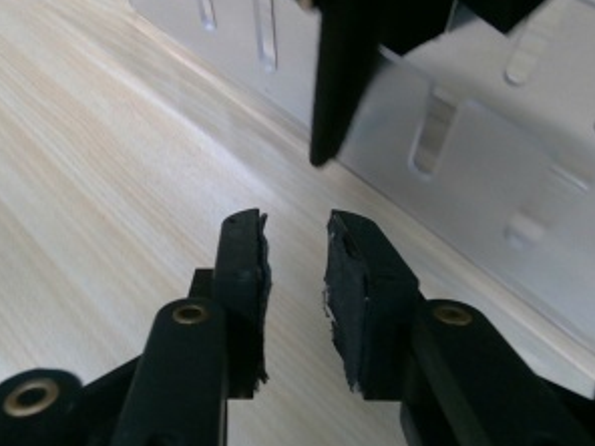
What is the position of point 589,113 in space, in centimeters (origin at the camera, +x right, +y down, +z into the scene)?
(11.9, -4.5, 18.9)

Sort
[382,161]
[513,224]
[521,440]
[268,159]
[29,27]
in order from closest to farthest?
1. [521,440]
2. [513,224]
3. [382,161]
4. [268,159]
5. [29,27]

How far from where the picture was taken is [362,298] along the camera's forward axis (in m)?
0.080

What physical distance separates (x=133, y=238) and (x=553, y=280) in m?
0.160

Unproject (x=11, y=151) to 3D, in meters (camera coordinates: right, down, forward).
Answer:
(-0.138, -0.034, 0.197)

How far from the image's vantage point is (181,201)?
189 mm

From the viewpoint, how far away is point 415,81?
0.476ft

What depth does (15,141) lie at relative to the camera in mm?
200

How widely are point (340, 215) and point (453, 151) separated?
6.9 cm

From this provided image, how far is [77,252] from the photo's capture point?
6.89 inches

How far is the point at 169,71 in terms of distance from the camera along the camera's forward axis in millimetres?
226

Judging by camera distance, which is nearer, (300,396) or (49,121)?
(300,396)

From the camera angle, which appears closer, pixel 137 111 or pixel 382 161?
pixel 382 161

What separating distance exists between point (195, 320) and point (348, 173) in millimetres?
142

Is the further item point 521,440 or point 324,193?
point 324,193

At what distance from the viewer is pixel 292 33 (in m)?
0.174

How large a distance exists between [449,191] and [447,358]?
11.4 centimetres

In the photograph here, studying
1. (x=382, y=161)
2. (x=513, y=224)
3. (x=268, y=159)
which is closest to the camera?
(x=513, y=224)

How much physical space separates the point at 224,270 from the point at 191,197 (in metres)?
0.117

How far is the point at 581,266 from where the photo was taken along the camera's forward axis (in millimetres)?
148

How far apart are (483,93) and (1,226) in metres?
0.229

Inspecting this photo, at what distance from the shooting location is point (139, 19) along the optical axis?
0.245m

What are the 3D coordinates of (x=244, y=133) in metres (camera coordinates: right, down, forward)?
(-0.026, -0.043, 0.209)
